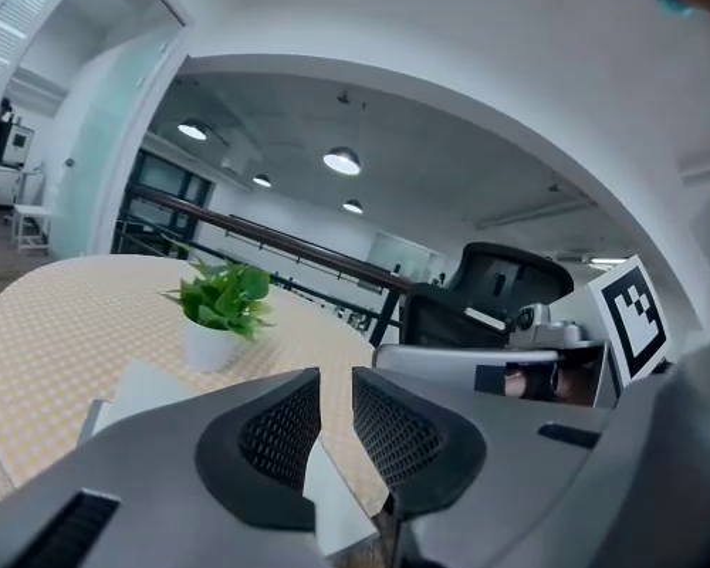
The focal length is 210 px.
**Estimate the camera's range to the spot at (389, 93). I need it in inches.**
42.2 in

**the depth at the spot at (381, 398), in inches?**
3.3 in

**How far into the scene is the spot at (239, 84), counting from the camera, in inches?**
89.5 in

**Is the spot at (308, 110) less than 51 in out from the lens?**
no

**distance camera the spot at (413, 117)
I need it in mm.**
2414 mm

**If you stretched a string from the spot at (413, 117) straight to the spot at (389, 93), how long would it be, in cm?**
180.8 cm

